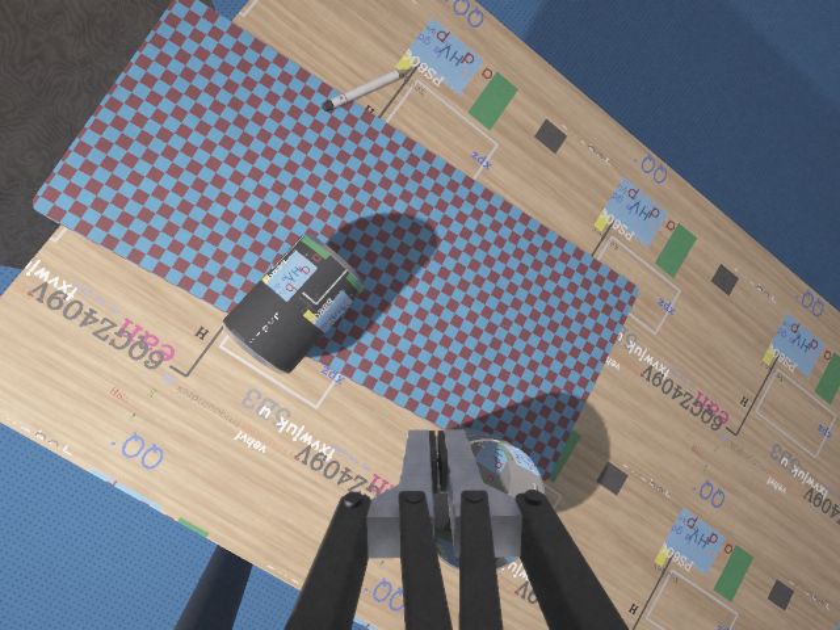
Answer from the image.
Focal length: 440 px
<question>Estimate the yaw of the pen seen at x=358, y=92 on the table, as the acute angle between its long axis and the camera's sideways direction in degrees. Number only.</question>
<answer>30</answer>
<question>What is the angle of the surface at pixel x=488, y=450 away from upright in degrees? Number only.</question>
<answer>90</answer>
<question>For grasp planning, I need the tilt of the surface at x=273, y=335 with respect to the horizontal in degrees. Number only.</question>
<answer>10</answer>
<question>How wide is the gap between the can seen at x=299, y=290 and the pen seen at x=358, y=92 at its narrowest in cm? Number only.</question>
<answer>13.6</answer>
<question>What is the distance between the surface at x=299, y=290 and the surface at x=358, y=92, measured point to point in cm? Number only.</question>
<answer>22.4</answer>
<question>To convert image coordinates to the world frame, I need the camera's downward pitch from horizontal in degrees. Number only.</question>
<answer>78</answer>
